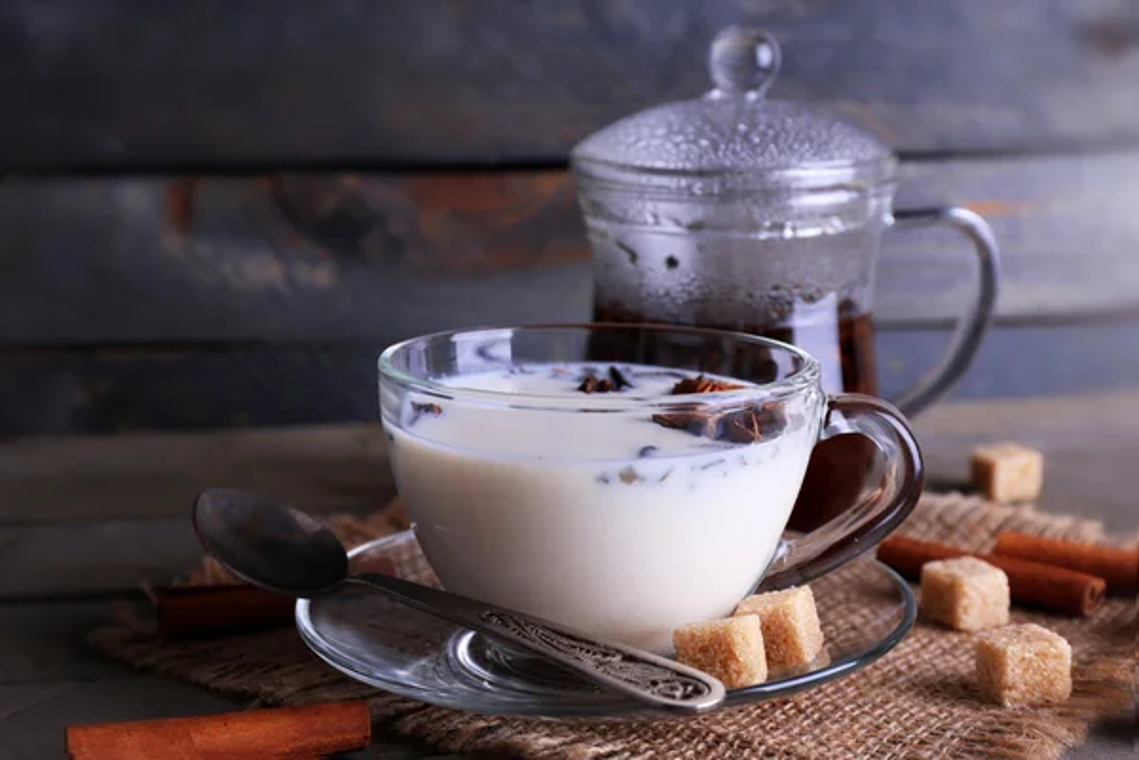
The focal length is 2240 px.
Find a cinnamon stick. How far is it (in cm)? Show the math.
Location: (1016, 570)
Edges: (879, 546), (1101, 599)
Apparent size = sqrt((1101 - 879)^2 + (599 - 546)^2) = 228 px
Physical size: about 5.9 cm
Distance from the camera = focal length * physical size / apparent size = 2240 * 5.9 / 228 = 58.0 cm
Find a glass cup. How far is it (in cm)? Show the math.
Location: (627, 470)
Edges: (392, 455), (919, 493)
Apparent size = sqrt((919 - 392)^2 + (493 - 455)^2) = 528 px
Physical size: about 12.0 cm
Distance from the camera = focal length * physical size / apparent size = 2240 * 12.0 / 528 = 50.9 cm
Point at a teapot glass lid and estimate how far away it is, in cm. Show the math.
Location: (735, 133)
Edges: (572, 152), (879, 141)
Apparent size = sqrt((879 - 572)^2 + (152 - 141)^2) = 307 px
Physical size: about 8.6 cm
Distance from the camera = focal length * physical size / apparent size = 2240 * 8.6 / 307 = 62.7 cm
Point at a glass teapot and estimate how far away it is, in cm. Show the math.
Location: (758, 221)
Edges: (587, 137), (982, 331)
Apparent size = sqrt((982 - 587)^2 + (331 - 137)^2) = 440 px
Physical size: about 12.3 cm
Distance from the camera = focal length * physical size / apparent size = 2240 * 12.3 / 440 = 62.6 cm
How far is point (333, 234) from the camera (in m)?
0.819
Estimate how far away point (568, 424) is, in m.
0.491
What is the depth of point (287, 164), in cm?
81.0
